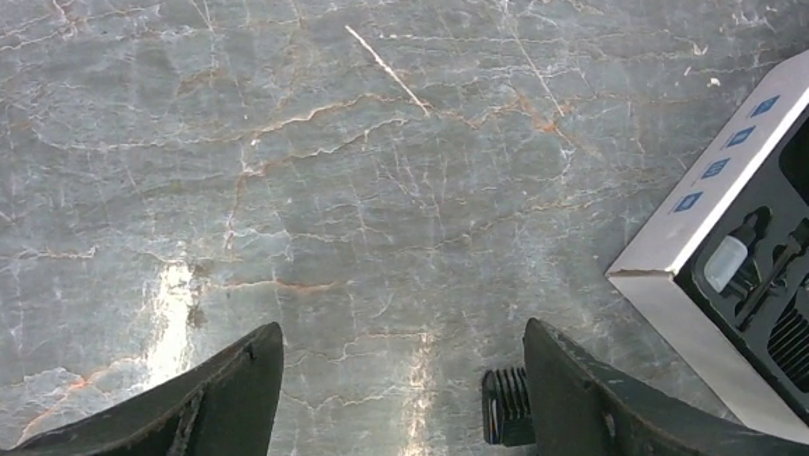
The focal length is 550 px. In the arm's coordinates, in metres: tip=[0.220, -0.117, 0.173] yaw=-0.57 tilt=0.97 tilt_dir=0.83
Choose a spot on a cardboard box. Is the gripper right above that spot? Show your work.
Cardboard box: at (774, 109)
Spot straight below the gripper: (334, 322)
Gap right in the picture ≈ 0.262 m
Gap up in the picture ≈ 0.129 m
Picture right, in the arm's axes = (cos(yaw), sin(yaw)) = (cos(-0.57), sin(-0.57)) = (0.842, -0.540)
Picture up, in the arm's axes = (-sin(yaw), cos(yaw)) = (0.540, 0.842)
Move = gap right * picture right + gap up * picture up = 0.262 * (0.842, -0.540) + 0.129 * (0.540, 0.842) = (0.290, -0.033) m
Goal = tip + move = (0.220, -0.117) + (0.290, -0.033) = (0.510, -0.150) m
Distance to move = sqrt(0.290^2 + (-0.033)^2) = 0.292 m
Lined up (within 0.02 m)? 0.292 >= 0.02, so no
